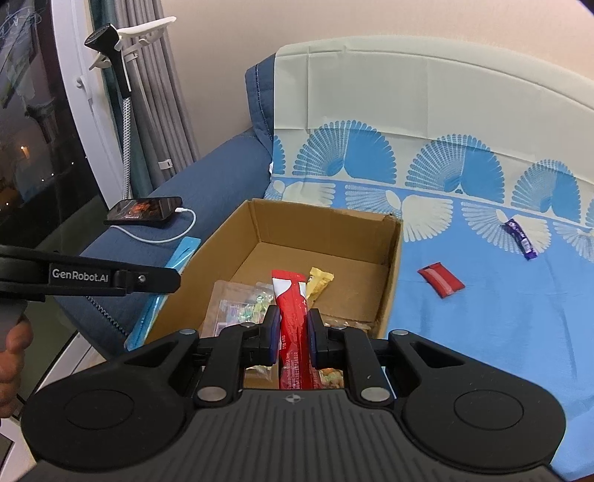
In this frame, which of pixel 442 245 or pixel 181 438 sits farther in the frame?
pixel 442 245

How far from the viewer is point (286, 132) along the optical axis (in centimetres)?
70.6

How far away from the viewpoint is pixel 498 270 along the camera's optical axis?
0.45 metres

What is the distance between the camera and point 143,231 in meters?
0.43

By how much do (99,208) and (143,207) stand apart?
0.85m

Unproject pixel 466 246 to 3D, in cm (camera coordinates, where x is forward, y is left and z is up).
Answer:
(52.1, -37.0, 0.6)

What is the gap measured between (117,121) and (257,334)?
1.03 meters

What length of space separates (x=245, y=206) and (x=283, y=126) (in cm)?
32.2

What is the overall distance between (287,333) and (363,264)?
1.261 ft

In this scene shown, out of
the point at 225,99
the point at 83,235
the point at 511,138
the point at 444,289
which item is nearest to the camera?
the point at 444,289

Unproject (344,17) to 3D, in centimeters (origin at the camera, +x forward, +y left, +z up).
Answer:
(61.0, -14.9, 69.5)

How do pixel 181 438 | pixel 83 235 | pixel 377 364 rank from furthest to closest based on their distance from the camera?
pixel 83 235 → pixel 377 364 → pixel 181 438

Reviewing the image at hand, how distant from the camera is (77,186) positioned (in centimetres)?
93.7

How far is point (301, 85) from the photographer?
64.8 centimetres

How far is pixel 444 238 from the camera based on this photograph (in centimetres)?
55.4

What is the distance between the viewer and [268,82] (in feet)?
2.17

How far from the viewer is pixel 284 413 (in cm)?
5.1

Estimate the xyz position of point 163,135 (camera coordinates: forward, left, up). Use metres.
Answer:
(0.926, 0.508, 0.440)

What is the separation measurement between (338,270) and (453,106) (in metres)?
0.50

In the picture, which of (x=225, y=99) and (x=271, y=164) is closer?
(x=271, y=164)

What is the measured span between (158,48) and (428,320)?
1.20m

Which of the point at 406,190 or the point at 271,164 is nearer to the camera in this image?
the point at 406,190

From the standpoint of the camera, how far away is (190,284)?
0.40 m
